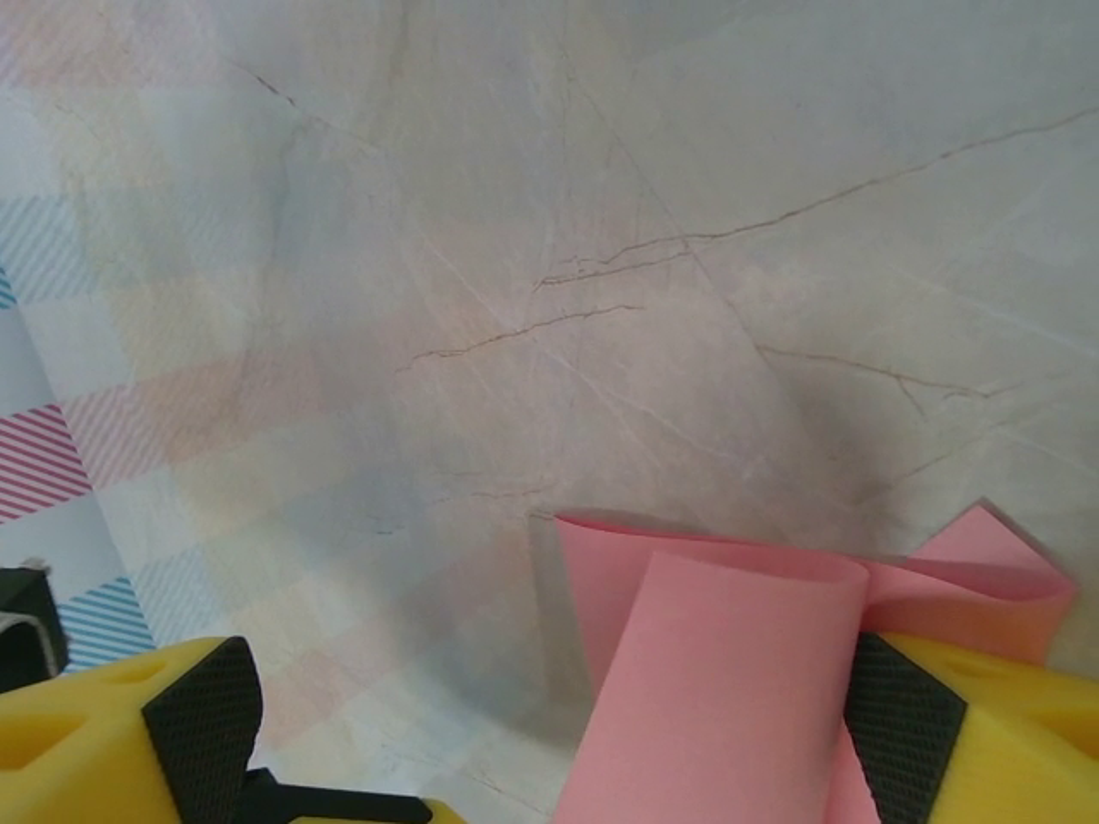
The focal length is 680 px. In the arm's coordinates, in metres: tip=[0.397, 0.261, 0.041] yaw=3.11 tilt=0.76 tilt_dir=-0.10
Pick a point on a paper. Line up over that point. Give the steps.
Paper: at (718, 642)
Going straight down, the gripper lands at: (640, 598)
Error right in the picture ≈ 0.014 m
Error up in the picture ≈ 0.001 m
Picture right, in the arm's axes = (cos(yaw), sin(yaw)) = (cos(3.11), sin(3.11)) = (-1.000, 0.032)
Picture up, in the arm's axes = (-sin(yaw), cos(yaw)) = (-0.032, -1.000)
Move = error right × picture right + error up × picture up = 0.014 × (-1.000, 0.032) + 0.001 × (-0.032, -1.000) = (-0.014, -0.001) m
Goal = tip + move = (0.397, 0.261) + (-0.014, -0.001) = (0.383, 0.260) m
Distance to move = √((-0.014)² + (-0.001)²) = 0.014 m
Lined up before moving (within 0.02 m)? 0.014 < 0.02, so yes
